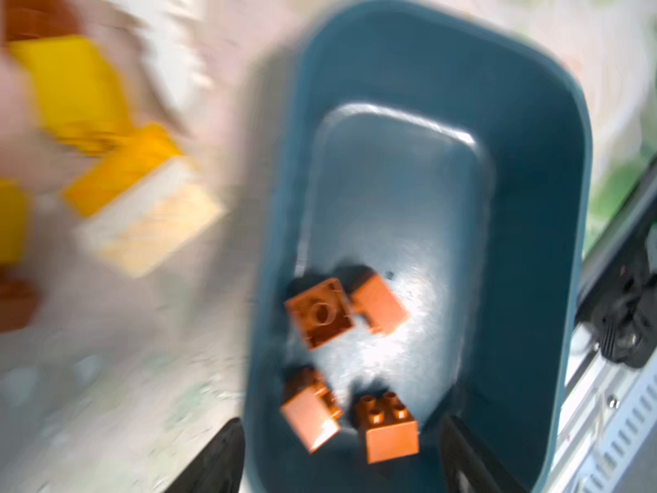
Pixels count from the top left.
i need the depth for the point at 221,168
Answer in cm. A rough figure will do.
Around 18 cm
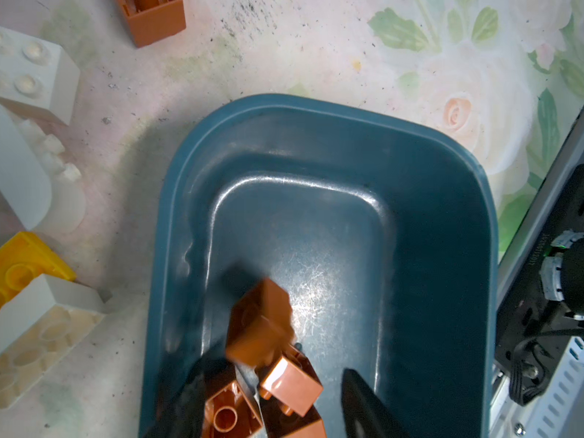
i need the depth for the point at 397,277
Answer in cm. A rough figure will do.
Around 18 cm
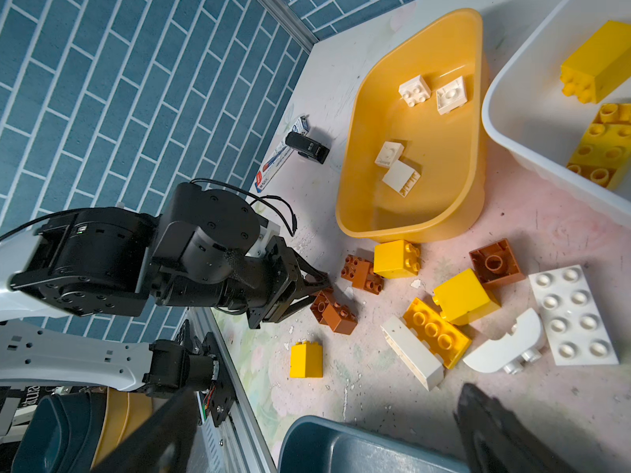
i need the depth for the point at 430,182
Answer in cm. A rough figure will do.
Around 32 cm
